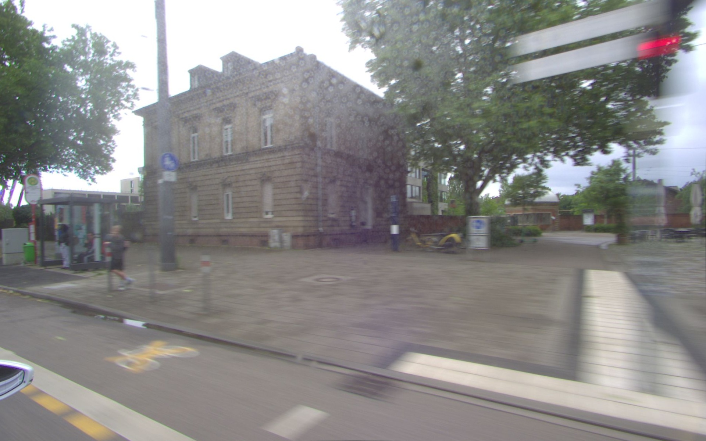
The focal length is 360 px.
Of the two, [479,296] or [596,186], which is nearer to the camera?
[479,296]

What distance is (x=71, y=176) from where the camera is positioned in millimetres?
32708

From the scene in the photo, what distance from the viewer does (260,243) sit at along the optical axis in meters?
20.5

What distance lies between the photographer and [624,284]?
30.5 feet

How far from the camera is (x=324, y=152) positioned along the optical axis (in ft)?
66.7

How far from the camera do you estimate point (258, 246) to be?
2070 cm

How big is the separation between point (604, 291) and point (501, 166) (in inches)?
725

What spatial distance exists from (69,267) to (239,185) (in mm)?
9860

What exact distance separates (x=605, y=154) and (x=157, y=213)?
30.4 m

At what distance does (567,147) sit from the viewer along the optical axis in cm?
2721

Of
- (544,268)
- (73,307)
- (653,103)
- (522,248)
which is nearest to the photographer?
(653,103)

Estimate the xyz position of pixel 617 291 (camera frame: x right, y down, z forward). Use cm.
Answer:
(605, 141, 826)

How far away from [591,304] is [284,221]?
50.6 ft

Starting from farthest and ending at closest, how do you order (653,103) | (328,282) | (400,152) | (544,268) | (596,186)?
(596,186) > (400,152) > (544,268) > (328,282) > (653,103)

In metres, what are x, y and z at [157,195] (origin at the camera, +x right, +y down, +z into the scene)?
(-14.44, -2.26, 26.61)

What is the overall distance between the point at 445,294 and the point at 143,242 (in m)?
26.2

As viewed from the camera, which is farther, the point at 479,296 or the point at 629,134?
the point at 629,134

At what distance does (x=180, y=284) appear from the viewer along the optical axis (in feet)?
30.7

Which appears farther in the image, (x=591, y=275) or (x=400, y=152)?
(x=400, y=152)

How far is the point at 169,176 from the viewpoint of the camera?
11880 mm

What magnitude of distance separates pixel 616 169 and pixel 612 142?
22.5 metres

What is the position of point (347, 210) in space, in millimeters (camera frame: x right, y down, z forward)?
(-385, -992, 22340)

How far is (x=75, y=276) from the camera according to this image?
444 inches
